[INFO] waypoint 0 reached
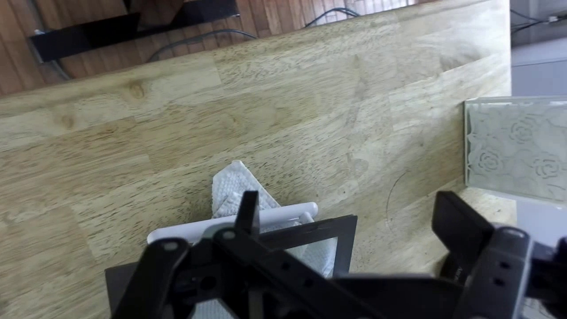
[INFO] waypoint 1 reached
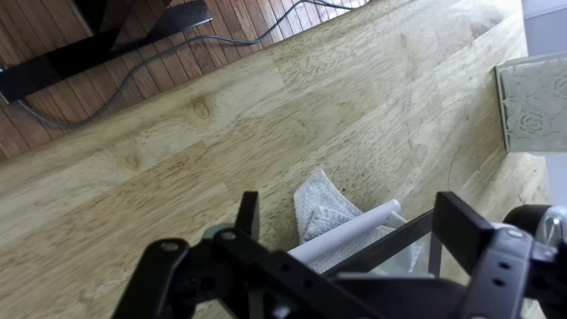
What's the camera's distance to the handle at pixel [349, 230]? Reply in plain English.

32.9 centimeters from the camera.

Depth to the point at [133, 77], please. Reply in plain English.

Looks like 102.1 centimeters.

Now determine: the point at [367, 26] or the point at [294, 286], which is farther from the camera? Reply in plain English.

The point at [367, 26] sits farther back.

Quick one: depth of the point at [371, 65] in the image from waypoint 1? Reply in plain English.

Maybe 37.7 centimeters.

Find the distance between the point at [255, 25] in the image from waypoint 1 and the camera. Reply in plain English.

Roughly 125.3 centimeters.

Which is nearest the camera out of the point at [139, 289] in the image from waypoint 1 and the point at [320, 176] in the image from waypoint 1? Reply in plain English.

The point at [139, 289] in the image from waypoint 1 is closest.

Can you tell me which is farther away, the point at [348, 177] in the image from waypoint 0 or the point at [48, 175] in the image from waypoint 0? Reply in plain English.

The point at [348, 177] in the image from waypoint 0 lies farther out.

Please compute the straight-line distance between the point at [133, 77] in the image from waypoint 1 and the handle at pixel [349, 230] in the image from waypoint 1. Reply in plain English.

Estimated: 94.1 centimeters.

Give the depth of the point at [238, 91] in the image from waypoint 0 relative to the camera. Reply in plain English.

Roughly 37.4 centimeters from the viewpoint.

